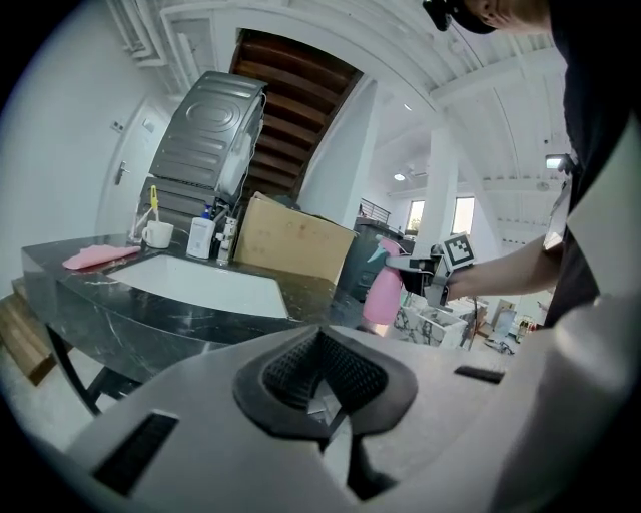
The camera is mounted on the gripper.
Does the spray bottle located at x=382, y=292 appear closer to the camera than the spot at x=253, y=149 in this picture? (Y/N)
Y
Seen from the camera, which is farther off, the spot at x=392, y=151 or the spot at x=327, y=166?
the spot at x=392, y=151
distance camera the spot at x=287, y=135
Roughly is fine. Write numbers in words.
one hundred fifty-nine centimetres
I want to know how far the spray bottle located at x=382, y=292 is from the spot at x=187, y=320. Roughly is fine. Write numbers in words.
thirty-eight centimetres
how much behind the spot at x=307, y=129 is the spot at x=287, y=178
Roughly is fine. Write numbers in words.
sixty-four centimetres
How far away from the viewer does the spot at x=187, y=320 sit? Roughly is fine. Write numbers in words.
eighteen centimetres
The spot at x=287, y=178 from the spot at x=253, y=149, distance? Roughly is fine. Write numbers in words.
one hundred twenty-two centimetres
